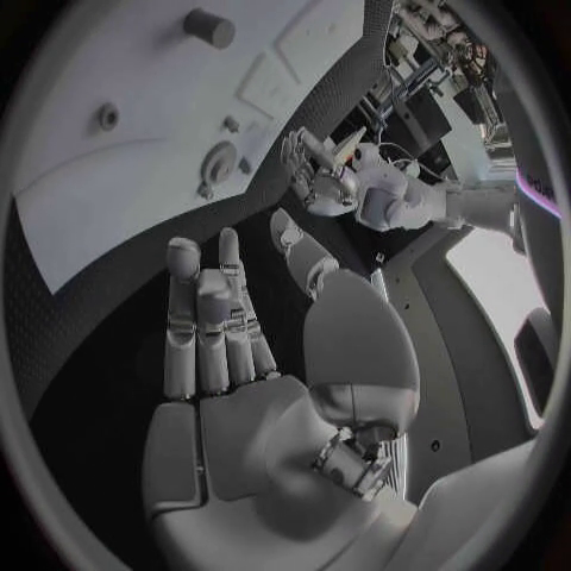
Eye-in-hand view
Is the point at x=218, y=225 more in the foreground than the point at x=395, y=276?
Yes.

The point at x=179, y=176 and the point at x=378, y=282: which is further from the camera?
point at x=378, y=282

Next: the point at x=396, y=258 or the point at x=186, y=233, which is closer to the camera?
point at x=186, y=233

